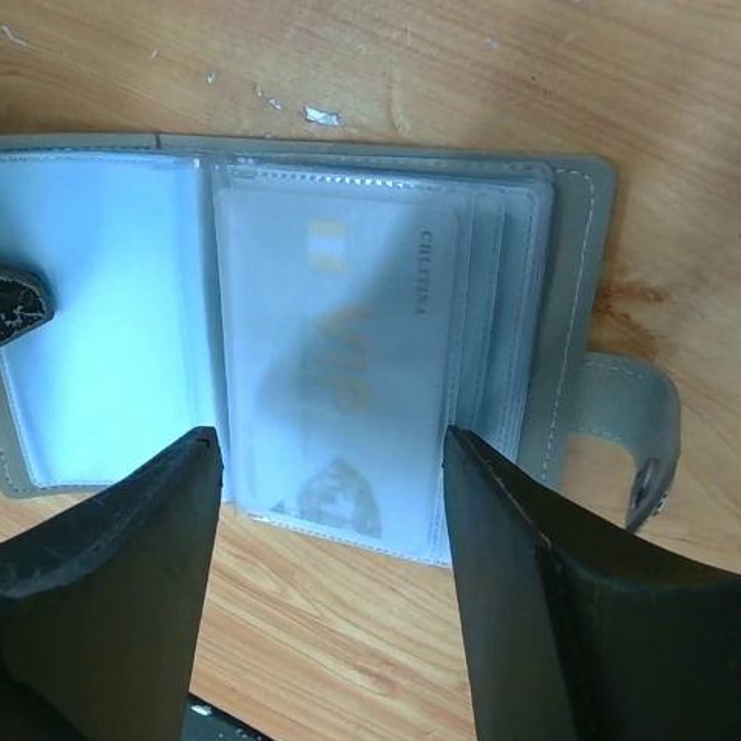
Compared with the pale printed credit card, is the card holder near 215,253 further right or left in the photo? left
Is the pale printed credit card narrow enough for gripper fingers that max out at 2.5 cm? Return a boolean. false
